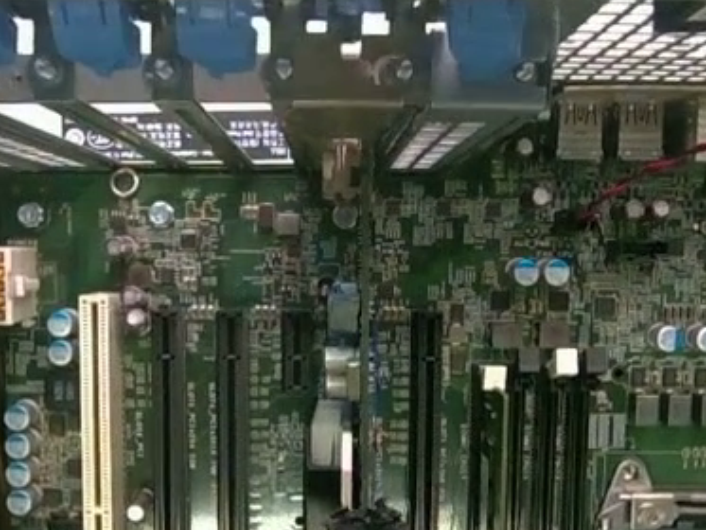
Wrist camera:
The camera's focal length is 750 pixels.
distance from camera to the point at column 602, row 154 in cm? Round it. -> The depth is 23 centimetres.
So how far away from us is the point at column 394, row 388 in this picture in cm? Round it. -> Estimated at 24 centimetres.
Depth-wise, how much farther is the point at column 529, row 360 than the point at column 530, row 17 in cm? Round it. -> The point at column 529, row 360 is farther by 9 centimetres.
